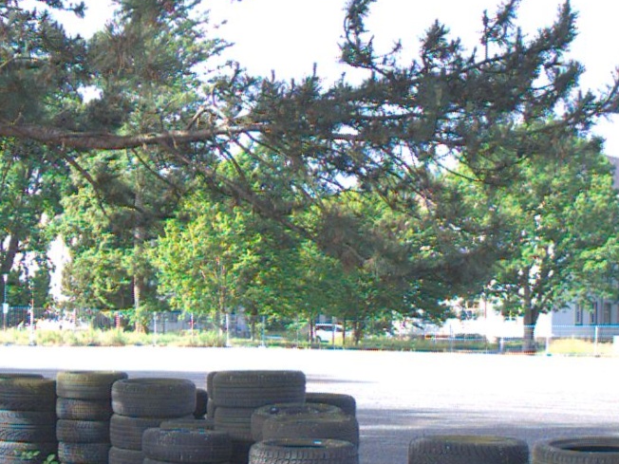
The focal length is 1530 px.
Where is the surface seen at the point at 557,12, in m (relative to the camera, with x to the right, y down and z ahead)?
(1.85, -1.57, 11.88)

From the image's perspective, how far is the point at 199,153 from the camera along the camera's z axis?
11.9 meters

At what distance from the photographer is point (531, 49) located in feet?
39.2

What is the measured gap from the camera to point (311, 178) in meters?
10.5

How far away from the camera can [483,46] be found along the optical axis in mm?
11584

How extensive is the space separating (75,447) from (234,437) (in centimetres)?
243

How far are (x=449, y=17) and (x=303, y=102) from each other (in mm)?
1335

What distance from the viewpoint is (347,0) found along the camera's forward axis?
1150 cm

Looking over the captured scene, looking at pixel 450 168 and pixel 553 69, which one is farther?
pixel 553 69

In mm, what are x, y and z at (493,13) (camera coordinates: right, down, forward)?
(1333, -1523, 11525)

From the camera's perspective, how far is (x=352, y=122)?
479 inches

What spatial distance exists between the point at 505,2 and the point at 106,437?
438 cm

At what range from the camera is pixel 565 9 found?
39.1 feet

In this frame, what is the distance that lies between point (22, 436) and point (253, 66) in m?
3.62

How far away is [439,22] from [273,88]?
1604 millimetres

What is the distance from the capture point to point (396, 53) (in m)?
11.6

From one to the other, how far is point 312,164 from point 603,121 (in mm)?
1966

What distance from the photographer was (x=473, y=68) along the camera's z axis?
37.7 ft

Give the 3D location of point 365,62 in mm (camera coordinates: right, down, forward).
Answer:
(423, -1227, 11838)
